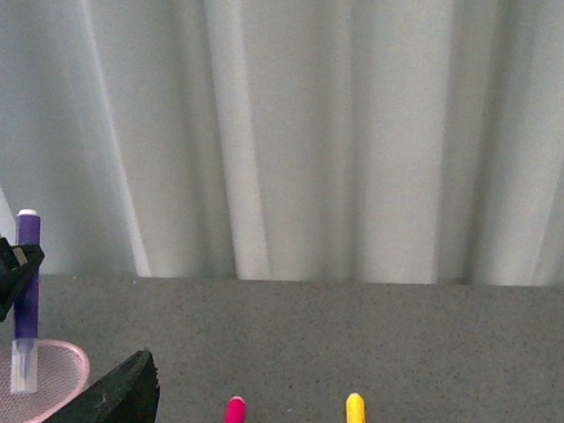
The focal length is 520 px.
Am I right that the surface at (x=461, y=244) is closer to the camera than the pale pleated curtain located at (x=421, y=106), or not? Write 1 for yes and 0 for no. 0
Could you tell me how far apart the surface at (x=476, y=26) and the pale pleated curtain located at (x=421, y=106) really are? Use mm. Looks like 95mm.
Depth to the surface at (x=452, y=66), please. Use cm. 51.7cm or so.
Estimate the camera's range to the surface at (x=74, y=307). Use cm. Depth: 61.4cm.
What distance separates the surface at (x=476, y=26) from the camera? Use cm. 52.2cm from the camera.
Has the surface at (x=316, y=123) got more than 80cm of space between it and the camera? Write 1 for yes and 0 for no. 0
